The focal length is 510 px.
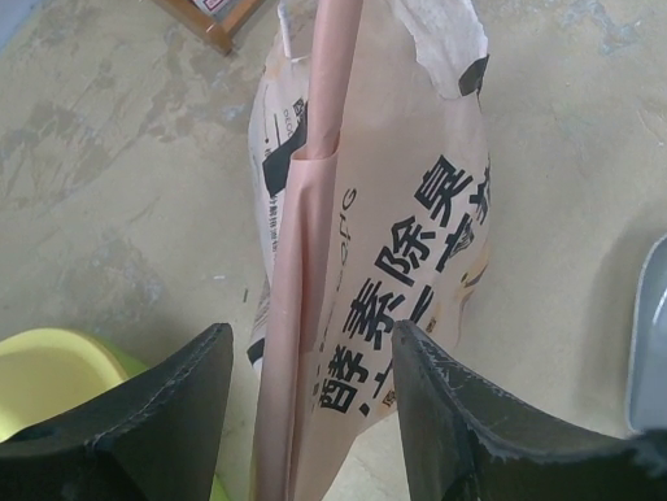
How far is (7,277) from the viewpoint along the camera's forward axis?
1.445 ft

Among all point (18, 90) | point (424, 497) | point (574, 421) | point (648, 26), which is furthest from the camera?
point (18, 90)

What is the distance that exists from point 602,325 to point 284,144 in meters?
0.260

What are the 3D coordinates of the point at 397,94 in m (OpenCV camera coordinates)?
(0.020, -0.048, 0.153)

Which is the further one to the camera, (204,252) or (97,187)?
(97,187)

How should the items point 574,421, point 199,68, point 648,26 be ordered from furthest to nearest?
point 199,68 > point 648,26 > point 574,421

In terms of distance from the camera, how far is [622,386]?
0.334 meters

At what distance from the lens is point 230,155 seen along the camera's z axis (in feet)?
1.371

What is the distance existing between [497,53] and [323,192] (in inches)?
13.43

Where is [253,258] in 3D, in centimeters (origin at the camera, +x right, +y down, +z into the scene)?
(-6.3, 0.7, 39.9)

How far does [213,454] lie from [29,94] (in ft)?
1.545

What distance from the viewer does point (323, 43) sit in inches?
3.96

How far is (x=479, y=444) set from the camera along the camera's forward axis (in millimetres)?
68

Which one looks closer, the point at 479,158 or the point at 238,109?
the point at 479,158

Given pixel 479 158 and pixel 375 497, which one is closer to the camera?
pixel 479 158

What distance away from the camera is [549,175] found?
1.199 feet

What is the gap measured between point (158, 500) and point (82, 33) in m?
0.499

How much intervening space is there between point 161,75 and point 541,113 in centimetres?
32.0

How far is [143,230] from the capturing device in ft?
1.384

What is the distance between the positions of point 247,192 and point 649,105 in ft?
1.013

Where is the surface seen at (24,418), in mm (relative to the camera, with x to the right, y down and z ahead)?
(-156, 85, 254)

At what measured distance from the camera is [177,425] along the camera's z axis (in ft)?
0.313

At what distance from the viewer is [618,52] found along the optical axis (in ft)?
1.214
